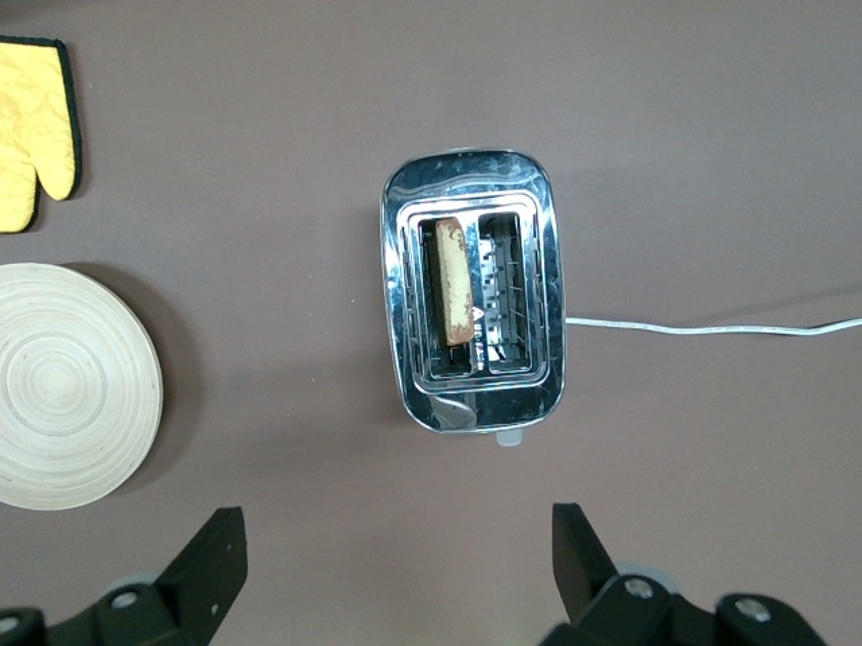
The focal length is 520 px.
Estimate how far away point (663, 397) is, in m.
0.641
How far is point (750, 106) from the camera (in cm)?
60.0
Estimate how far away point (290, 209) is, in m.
0.629
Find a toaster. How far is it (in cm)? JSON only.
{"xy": [476, 290], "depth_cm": 45.8}
